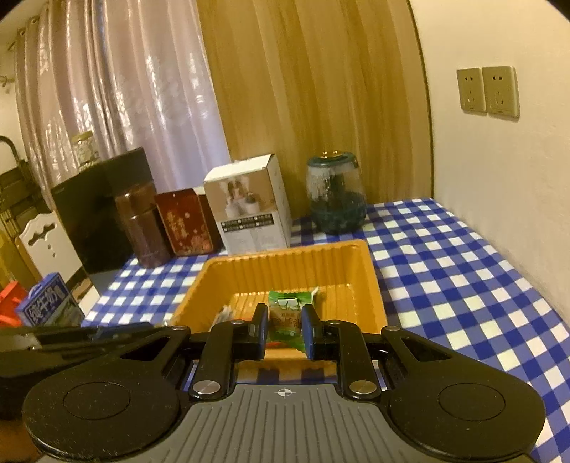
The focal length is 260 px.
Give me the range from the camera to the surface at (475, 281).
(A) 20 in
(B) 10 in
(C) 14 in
C
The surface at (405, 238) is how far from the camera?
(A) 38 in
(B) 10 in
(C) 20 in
C
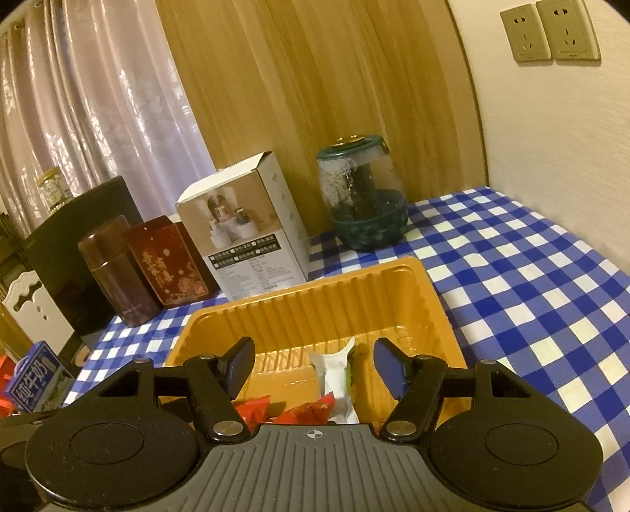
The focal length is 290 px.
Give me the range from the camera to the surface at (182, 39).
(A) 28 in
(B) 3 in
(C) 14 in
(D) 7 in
C
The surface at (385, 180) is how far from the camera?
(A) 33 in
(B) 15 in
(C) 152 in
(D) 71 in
B
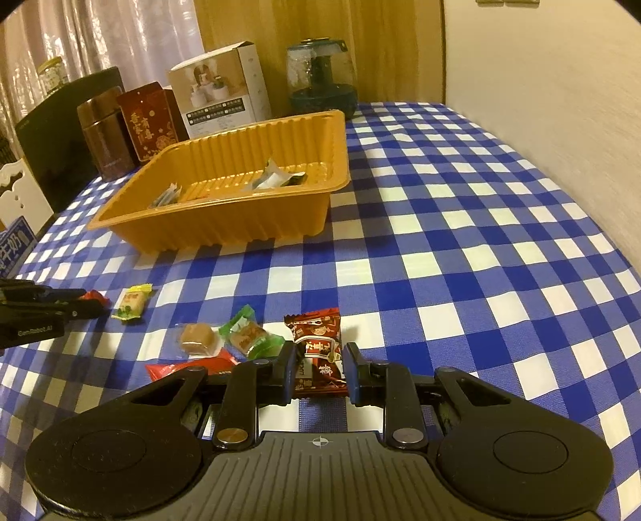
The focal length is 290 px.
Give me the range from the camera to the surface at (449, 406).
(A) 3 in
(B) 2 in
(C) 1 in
A
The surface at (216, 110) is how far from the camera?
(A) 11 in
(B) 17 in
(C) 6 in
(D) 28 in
B
